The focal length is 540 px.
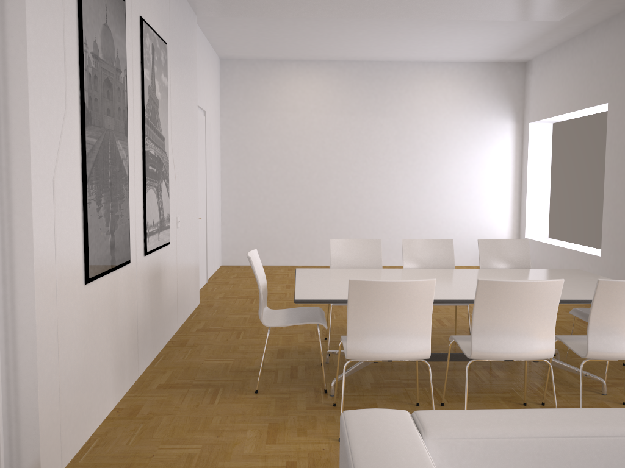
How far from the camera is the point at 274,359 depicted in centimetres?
442

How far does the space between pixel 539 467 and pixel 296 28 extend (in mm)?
6829

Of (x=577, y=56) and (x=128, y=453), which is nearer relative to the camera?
(x=128, y=453)

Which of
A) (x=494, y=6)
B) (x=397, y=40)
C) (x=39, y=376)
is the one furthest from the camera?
(x=397, y=40)

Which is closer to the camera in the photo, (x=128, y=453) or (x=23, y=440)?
(x=23, y=440)

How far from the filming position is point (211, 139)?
8245mm

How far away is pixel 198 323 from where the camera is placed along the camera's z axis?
5.50 m

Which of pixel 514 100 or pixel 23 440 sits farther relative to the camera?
pixel 514 100

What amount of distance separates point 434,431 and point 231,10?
5.55 m

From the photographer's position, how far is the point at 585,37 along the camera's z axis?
7283 millimetres

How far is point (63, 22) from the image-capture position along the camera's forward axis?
2.69 metres

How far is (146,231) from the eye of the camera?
4.13 meters

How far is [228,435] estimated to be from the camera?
10.1ft

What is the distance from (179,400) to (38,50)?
90.1 inches

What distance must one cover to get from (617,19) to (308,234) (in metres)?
5.39

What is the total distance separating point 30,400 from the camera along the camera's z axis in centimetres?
245

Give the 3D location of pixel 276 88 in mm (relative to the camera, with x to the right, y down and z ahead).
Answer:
(-613, -2267, 9141)

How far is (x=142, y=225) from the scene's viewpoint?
4062 millimetres

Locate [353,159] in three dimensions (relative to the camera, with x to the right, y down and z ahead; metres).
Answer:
(0.69, -1.09, 9.26)

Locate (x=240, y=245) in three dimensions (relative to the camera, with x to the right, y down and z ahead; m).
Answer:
(-1.24, 0.40, 9.32)

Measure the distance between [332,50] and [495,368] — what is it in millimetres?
5828

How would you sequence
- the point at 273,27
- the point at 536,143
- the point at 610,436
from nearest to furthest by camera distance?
the point at 610,436 < the point at 273,27 < the point at 536,143

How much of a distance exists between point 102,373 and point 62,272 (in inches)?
34.2
